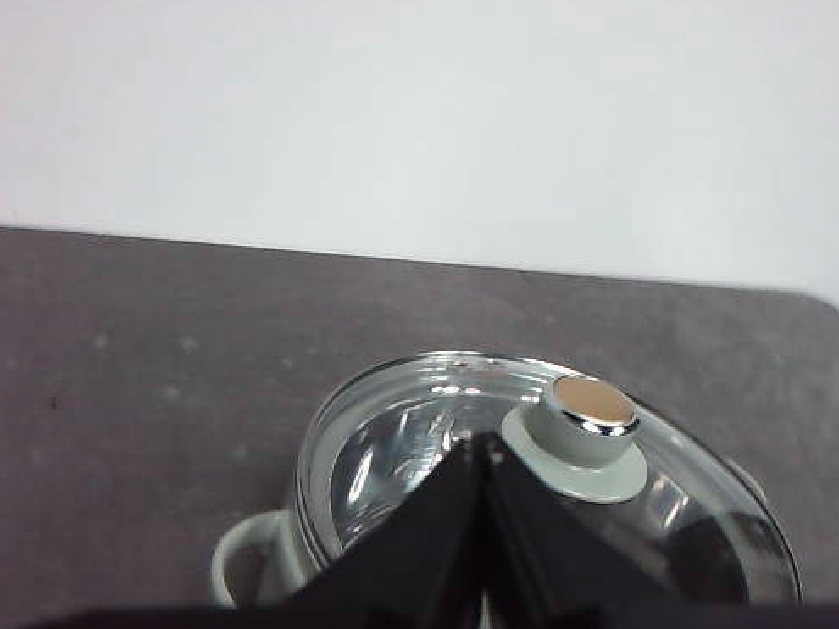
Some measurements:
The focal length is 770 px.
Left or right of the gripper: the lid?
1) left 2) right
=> 2
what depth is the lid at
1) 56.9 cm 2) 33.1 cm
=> 2
